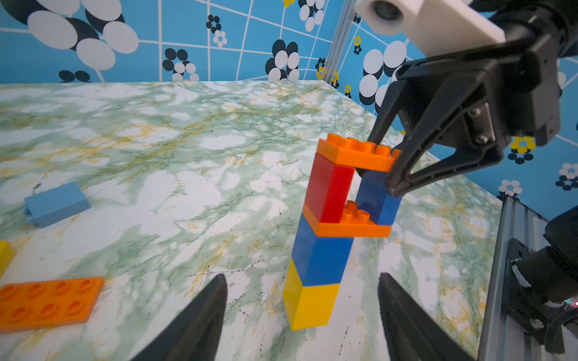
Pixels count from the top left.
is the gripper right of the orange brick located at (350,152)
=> nope
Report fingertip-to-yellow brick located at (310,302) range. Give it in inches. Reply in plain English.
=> 3.0 inches, roughly.
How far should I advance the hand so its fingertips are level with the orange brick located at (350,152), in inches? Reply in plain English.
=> 2.2 inches more.
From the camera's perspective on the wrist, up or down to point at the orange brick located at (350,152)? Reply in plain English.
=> Go up.
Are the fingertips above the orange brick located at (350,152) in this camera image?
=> Nope.
